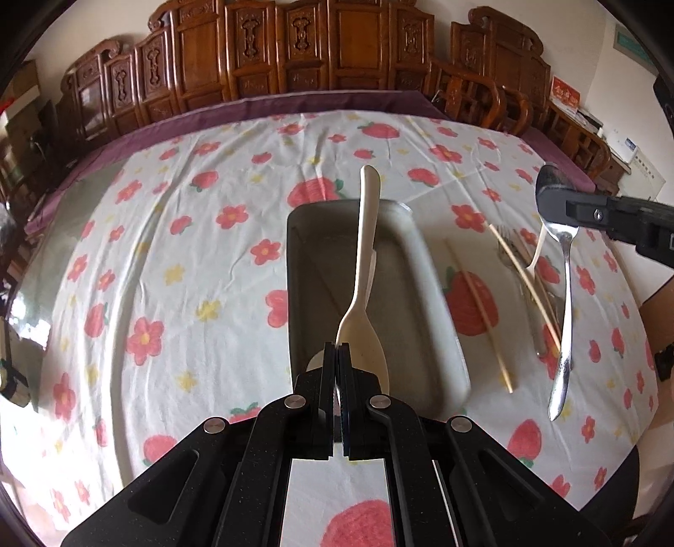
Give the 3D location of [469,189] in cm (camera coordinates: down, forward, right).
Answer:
(-15.5, 35.6, 21.2)

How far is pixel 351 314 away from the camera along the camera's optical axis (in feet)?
0.449

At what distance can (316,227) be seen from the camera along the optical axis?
26.6 centimetres

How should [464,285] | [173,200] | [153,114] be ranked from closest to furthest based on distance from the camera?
[464,285], [173,200], [153,114]

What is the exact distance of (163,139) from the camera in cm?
69.6

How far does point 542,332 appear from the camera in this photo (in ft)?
0.763

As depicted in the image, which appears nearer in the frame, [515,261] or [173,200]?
[515,261]

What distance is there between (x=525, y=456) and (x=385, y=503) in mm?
148

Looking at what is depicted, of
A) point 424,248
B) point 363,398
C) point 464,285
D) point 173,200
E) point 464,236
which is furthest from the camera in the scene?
point 173,200

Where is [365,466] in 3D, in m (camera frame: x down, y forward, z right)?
(0.145, 0.172, 0.023)

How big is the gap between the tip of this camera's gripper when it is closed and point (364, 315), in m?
0.026

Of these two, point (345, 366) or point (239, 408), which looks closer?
point (345, 366)

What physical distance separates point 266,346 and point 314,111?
82.0cm

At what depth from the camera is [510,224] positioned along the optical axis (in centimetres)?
32.1

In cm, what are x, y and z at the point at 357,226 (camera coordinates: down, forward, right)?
(-6.5, 27.7, 2.2)

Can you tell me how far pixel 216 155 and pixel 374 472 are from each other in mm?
516

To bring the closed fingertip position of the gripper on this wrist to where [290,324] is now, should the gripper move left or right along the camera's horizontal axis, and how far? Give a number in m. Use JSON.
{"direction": "left", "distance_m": 0.033}

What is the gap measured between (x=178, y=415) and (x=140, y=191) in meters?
0.400

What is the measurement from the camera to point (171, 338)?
0.222 m

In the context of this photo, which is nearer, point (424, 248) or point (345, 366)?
point (345, 366)

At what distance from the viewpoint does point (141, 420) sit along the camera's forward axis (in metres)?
0.174

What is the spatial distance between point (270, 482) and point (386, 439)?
38 mm

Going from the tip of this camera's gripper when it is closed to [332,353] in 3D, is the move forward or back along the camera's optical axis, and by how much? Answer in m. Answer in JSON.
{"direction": "back", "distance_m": 0.019}

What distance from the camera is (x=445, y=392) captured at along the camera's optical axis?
0.631ft

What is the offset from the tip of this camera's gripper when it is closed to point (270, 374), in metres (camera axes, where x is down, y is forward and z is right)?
(0.041, 0.081, -0.058)

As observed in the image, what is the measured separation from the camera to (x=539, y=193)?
0.350ft

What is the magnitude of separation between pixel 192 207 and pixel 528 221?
52.1 cm
